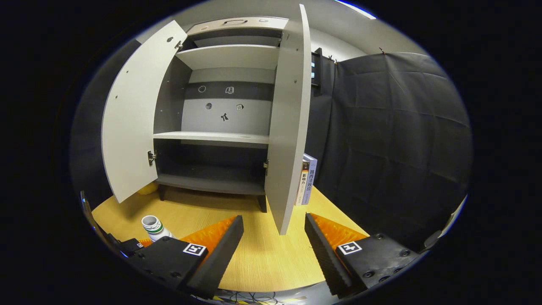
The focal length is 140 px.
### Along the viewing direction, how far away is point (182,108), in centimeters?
57.4 centimeters

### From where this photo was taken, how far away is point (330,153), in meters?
1.144 meters

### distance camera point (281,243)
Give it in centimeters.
38.8 centimeters

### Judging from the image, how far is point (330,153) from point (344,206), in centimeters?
54.4 centimeters

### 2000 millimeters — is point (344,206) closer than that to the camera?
yes

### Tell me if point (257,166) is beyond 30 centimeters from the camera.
yes

